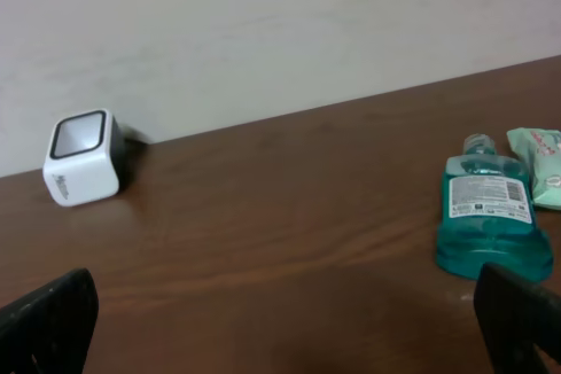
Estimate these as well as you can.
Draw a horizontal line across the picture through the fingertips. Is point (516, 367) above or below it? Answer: Below.
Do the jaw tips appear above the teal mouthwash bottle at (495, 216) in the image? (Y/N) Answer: N.
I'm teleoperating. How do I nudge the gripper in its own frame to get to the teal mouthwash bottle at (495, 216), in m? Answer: 0.166 m to the right, then 0.084 m down, then 0.176 m forward.
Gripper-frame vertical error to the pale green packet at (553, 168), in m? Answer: 0.068 m down.
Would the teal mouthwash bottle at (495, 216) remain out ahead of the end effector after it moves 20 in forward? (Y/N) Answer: N.
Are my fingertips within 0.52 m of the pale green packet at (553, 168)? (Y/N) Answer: Y.
